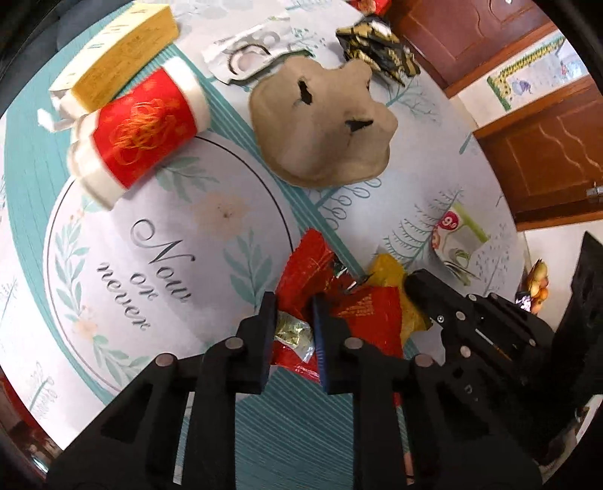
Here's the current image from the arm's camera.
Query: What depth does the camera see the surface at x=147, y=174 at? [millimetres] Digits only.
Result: 124
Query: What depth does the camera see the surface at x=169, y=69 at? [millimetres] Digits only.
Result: 88
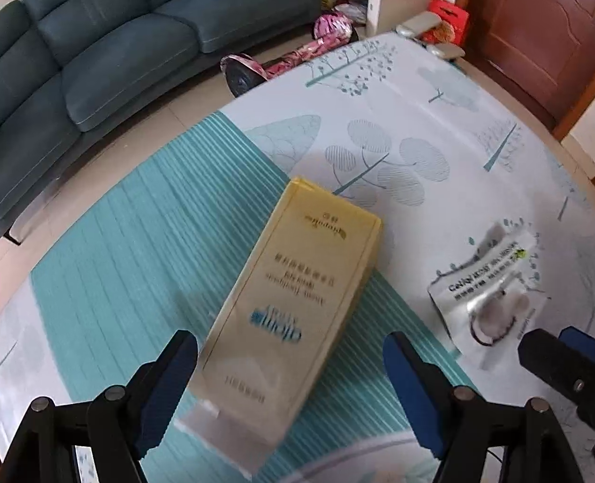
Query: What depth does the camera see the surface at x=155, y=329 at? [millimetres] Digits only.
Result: 155
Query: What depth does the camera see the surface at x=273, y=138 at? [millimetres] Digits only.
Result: 204
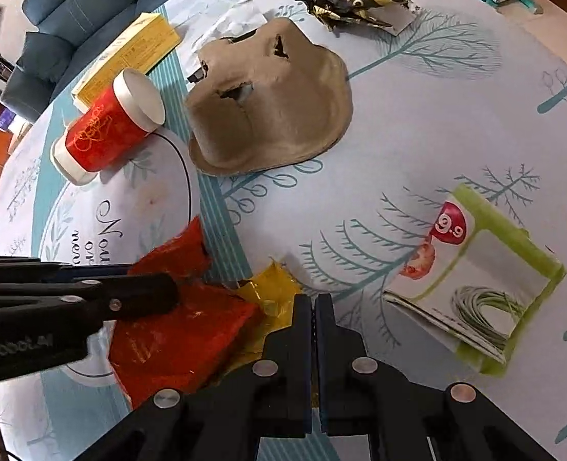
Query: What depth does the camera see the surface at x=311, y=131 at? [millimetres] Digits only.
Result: 154
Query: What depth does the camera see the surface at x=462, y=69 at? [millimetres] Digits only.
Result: 148
